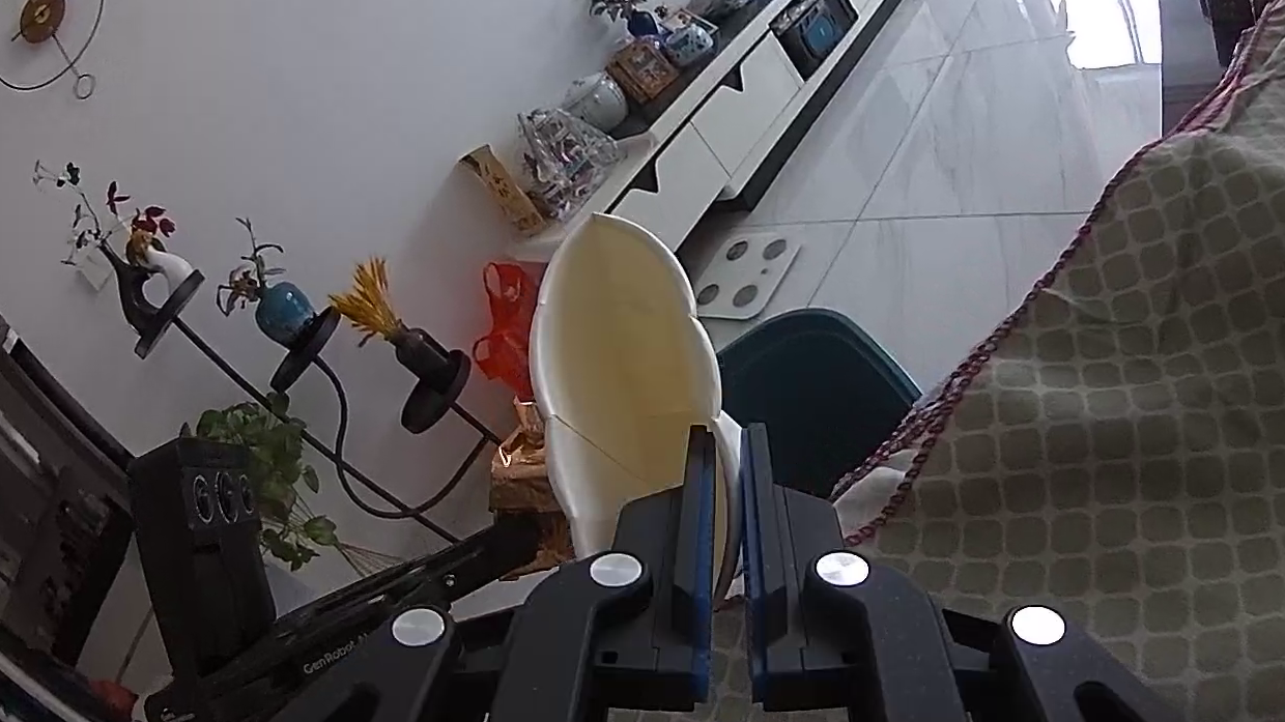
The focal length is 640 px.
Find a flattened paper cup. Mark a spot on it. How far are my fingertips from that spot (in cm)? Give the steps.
Where the fingertips would meet: at (726, 459), depth: about 12.9 cm
Flattened paper cup: at (622, 367), depth: about 12.9 cm
Ahead = object depth - fingertip depth = 12.9 - 12.9 = 0.0 cm
Right of the fingertips: about -2.1 cm
Down from the fingertips: about -1.9 cm
Distance = sqrt(ahead^2 + right^2 + down^2) = sqrt(0.0^2 + (-2.1)^2 + (-1.9)^2) = 2.8 cm
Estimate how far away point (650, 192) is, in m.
1.641
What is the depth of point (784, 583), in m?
0.077
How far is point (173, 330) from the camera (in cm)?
111.5
